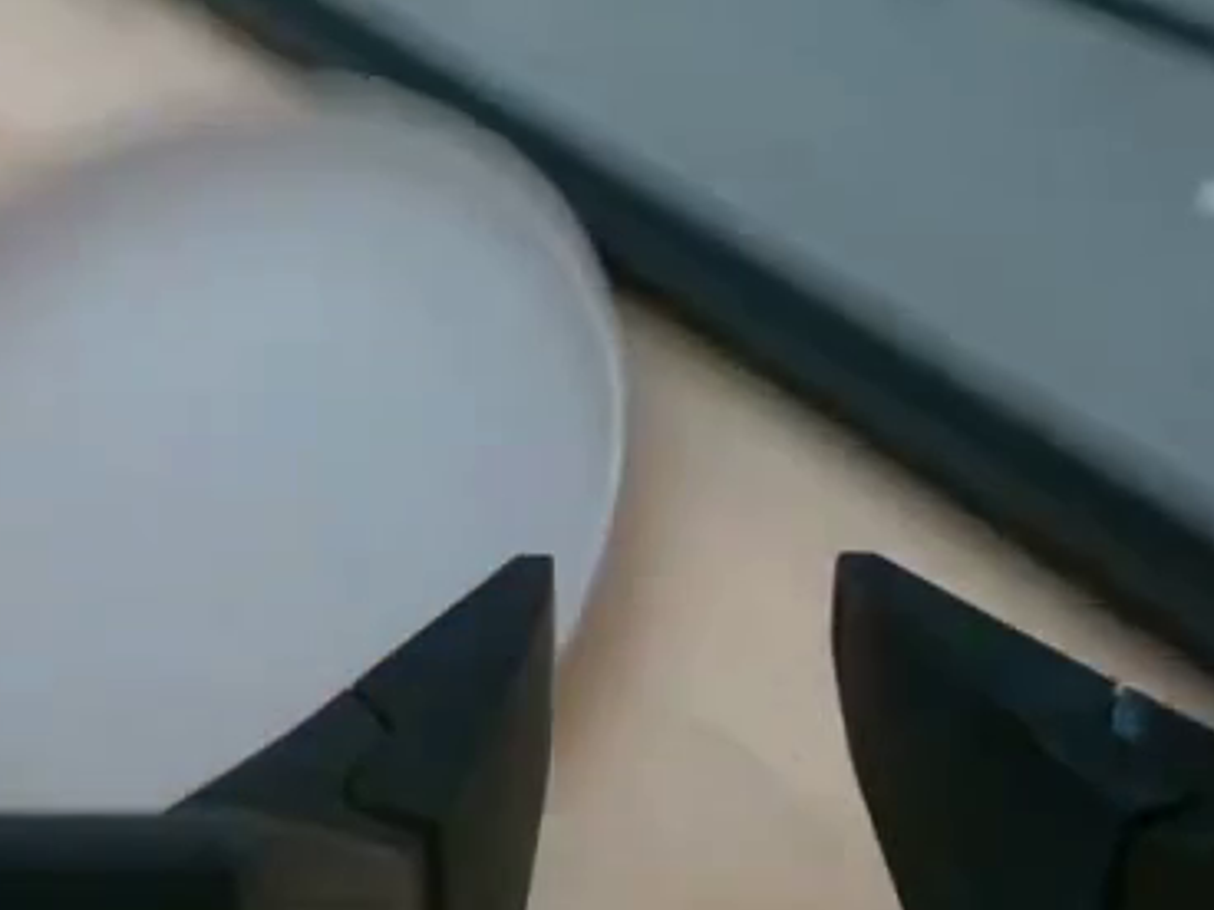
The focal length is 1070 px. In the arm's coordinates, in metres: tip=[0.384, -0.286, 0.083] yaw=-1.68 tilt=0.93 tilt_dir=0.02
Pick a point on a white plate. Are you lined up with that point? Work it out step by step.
White plate: pixel (209, 417)
Spot straight below the gripper: (737, 790)
Gap right in the image ~ -0.113 m
Gap up in the image ~ 0.085 m
Image right, in the arm's axes = (cos(yaw), sin(yaw)) = (cos(-1.68), sin(-1.68)) = (-0.109, -0.994)
Image up, in the arm's axes = (-sin(yaw), cos(yaw)) = (0.994, -0.109)
Move = gap right * image right + gap up * image up = -0.113 * (-0.109, -0.994) + 0.085 * (0.994, -0.109) = (0.097, 0.103) m
Target = tip + move = (0.384, -0.286) + (0.097, 0.103) = (0.481, -0.183) m
Distance to move = sqrt(0.097**2 + 0.103**2) = 0.141 m
Lined up (within 0.02 m)? 0.141 >= 0.02, so no
